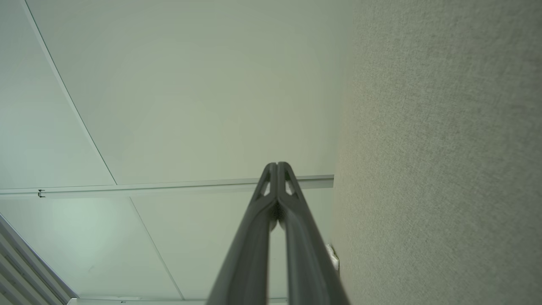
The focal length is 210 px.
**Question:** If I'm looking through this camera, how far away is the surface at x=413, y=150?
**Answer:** about 0.165 m

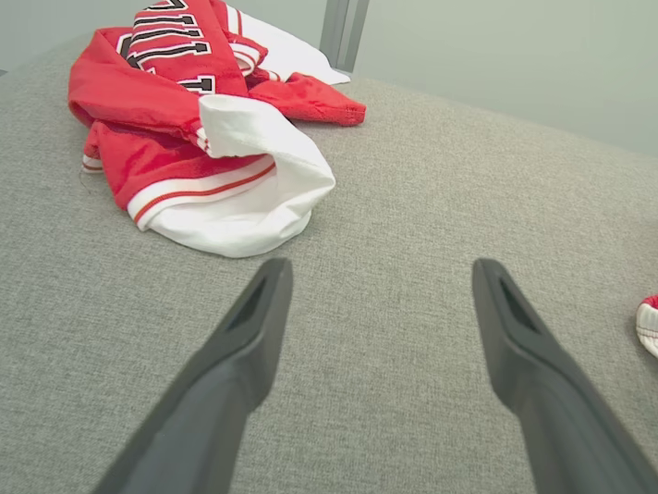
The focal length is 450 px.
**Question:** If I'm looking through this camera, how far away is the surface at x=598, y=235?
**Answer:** about 0.302 m

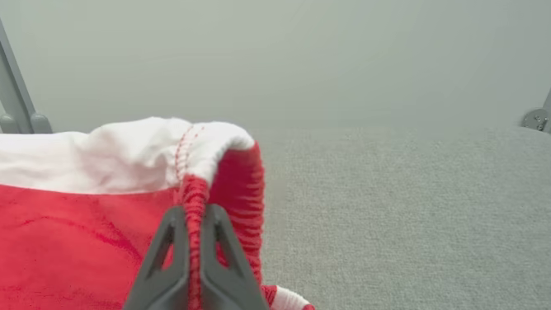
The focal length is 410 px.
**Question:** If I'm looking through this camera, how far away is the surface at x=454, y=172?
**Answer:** about 0.393 m

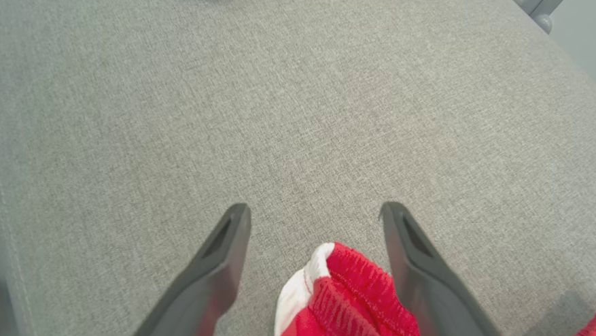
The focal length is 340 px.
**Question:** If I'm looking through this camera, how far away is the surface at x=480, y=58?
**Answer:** about 0.248 m

